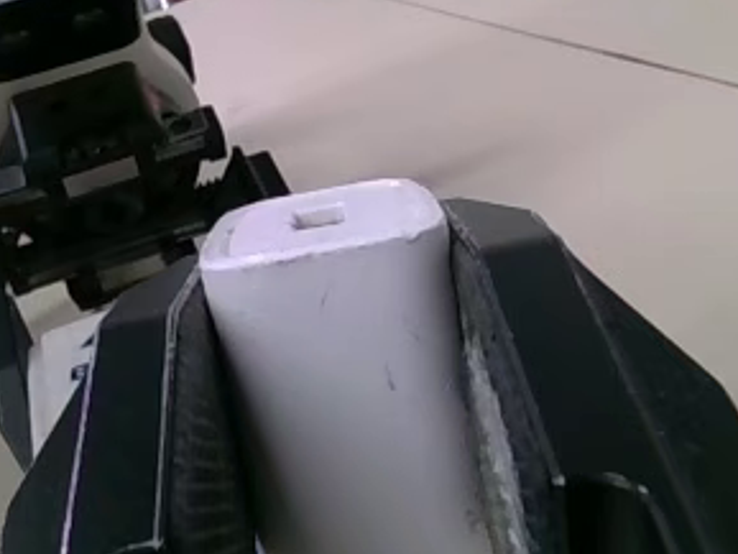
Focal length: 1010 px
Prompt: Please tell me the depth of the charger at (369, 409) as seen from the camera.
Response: 84 millimetres.

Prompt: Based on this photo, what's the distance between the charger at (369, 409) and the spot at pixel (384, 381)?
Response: 3 millimetres.

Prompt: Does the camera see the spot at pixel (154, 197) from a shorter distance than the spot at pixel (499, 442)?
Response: No.

